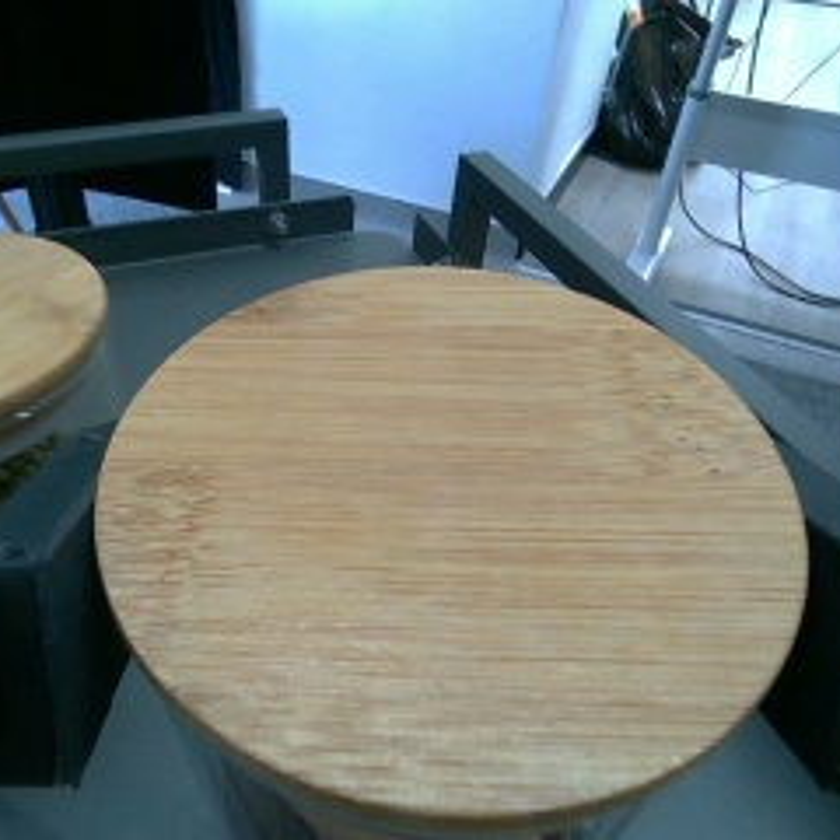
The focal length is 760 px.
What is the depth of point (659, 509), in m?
0.070
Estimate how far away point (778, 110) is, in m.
1.478
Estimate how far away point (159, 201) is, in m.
1.462
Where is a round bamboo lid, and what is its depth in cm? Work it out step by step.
Location: (453, 526)
Edge pixels: (99, 551), (806, 551)
Apparent size = 806 − 99 = 707 px
Actual size ≈ 6.3 cm
Depth = focal length × actual size ÷ apparent size = 760 × 6.3 ÷ 707 = 6.8 cm
